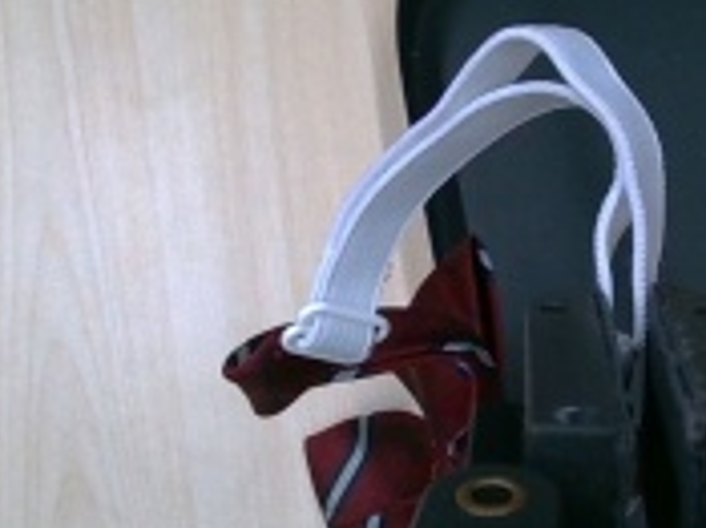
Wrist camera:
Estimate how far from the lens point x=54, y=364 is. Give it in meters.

Around 0.318 m

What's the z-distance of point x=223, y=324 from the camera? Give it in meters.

Around 0.311 m

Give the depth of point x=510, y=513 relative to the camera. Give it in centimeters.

Around 6.8 cm

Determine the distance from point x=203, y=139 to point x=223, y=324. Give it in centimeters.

Around 6.8 cm

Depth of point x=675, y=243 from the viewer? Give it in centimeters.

Around 28.8 cm

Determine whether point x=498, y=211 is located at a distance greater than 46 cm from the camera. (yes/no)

No

